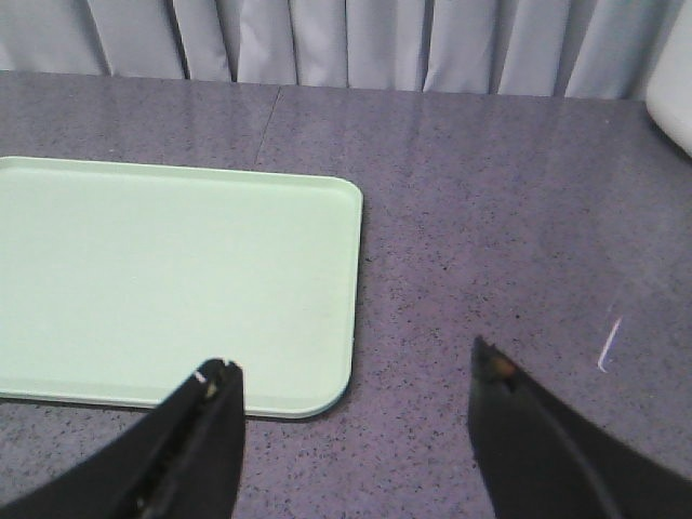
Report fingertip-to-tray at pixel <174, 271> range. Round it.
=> ~0.34 metres
